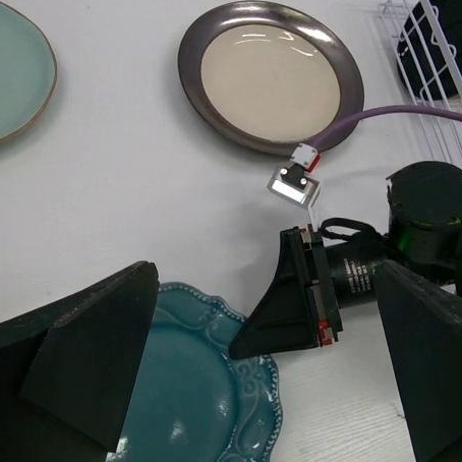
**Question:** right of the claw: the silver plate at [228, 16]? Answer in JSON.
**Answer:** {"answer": false}

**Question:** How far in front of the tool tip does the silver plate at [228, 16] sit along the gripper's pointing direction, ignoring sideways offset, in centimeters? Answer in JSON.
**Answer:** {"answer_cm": 41.3}

